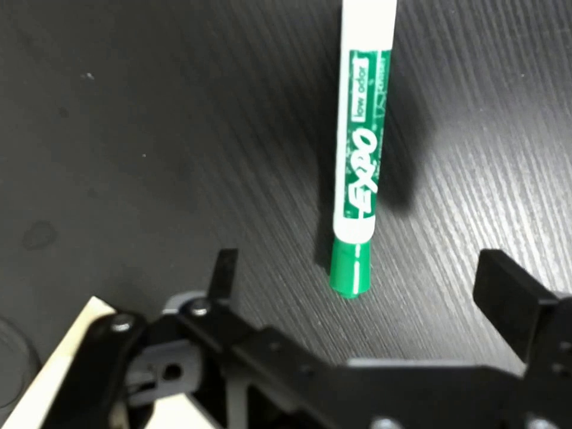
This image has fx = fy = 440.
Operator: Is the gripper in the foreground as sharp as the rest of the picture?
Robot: No, the gripper parts at the bottom look somewhat blurry.
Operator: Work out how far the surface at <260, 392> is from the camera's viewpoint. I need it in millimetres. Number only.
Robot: 94
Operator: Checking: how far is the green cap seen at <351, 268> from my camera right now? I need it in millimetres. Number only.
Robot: 179
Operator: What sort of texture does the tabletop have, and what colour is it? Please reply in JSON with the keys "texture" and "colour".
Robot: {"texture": "fine streaky grain lines", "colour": "dark grey to black"}
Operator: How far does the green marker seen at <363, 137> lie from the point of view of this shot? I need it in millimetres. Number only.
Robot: 159
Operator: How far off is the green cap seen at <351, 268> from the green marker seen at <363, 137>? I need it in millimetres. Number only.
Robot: 54
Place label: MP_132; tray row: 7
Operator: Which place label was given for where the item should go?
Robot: MP_132
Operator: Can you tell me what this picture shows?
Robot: A white and green Expo dry-erase marker lies on a dark, grained surface, with parts of a black gripper along the bottom edge.
